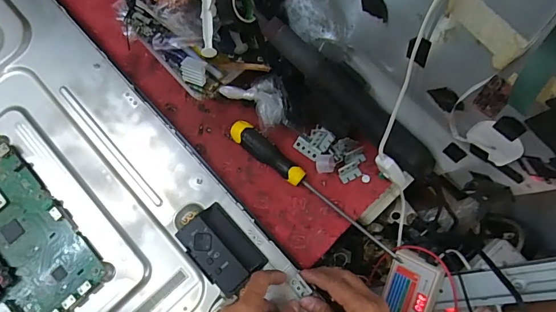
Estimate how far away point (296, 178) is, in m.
0.453
